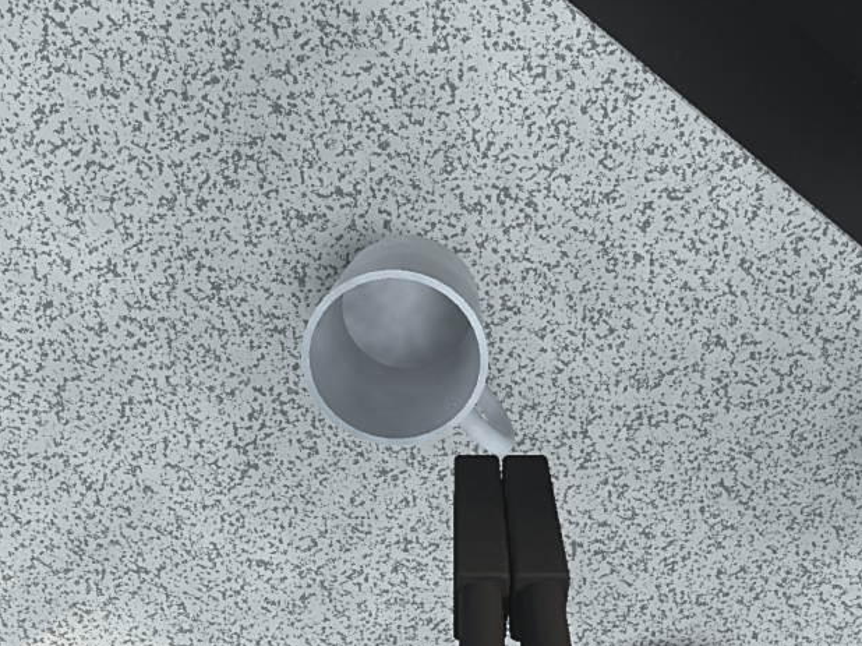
Need to know: does aligning with the mug require a leftward move of the jaws?

Yes.

Estimate how much forward motion is left before the fingertips come level with the mug. I need it in centimetres. Reply in plain English.

Still 16.5 cm.

Looking at the wrist camera feed, what's the up/down separation between point (x=67, y=64) and the gripper's pointing line (centimetres)? Reply in plain English.

Moving 7.0 cm up aligns it.

Estimate the distance between the camera and point (x=255, y=297). I need it in centimetres. Reply in plain English.

31.6 cm from the camera.

how far is point (x=795, y=295) away from the gripper tips
I need it in centimetres. Reply in plain English.

24.3 cm, roughly.

Measured only along the gripper's pointing direction, how far away from the fingertips is point (x=67, y=64) (centimetres)? Reply in plain English.

Estimated 19.5 cm.

